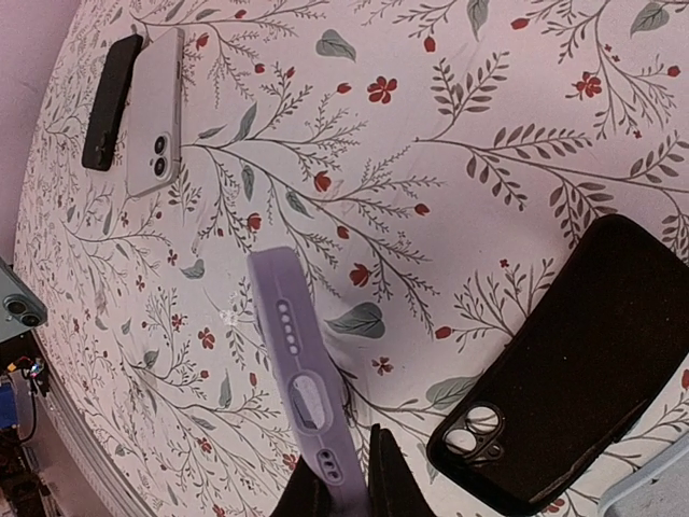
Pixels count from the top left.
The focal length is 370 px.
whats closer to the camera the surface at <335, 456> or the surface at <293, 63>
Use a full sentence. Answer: Out of the surface at <335, 456> and the surface at <293, 63>, closest to the camera is the surface at <335, 456>.
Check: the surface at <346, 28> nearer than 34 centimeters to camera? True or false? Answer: true
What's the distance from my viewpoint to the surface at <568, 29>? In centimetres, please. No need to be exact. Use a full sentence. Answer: Seen from the camera, the surface at <568, 29> lies at a depth of 14 centimeters.
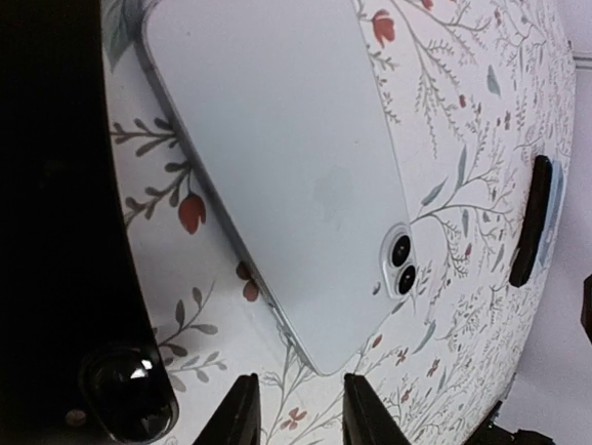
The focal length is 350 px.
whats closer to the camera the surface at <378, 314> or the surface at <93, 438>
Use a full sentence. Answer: Out of the surface at <378, 314> and the surface at <93, 438>, closest to the camera is the surface at <93, 438>.
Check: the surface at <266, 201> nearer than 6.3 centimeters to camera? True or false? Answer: false
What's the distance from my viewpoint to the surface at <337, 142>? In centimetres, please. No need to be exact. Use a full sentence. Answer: Seen from the camera, the surface at <337, 142> lies at a depth of 11 centimeters.
